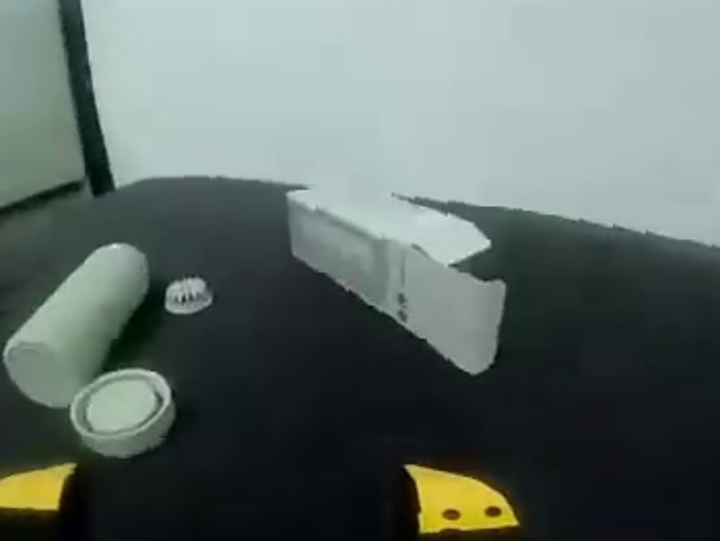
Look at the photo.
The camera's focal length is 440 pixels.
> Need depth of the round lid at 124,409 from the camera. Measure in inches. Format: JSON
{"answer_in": 8.1}
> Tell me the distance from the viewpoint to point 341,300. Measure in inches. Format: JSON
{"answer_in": 14.0}
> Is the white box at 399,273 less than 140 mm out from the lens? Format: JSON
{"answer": false}
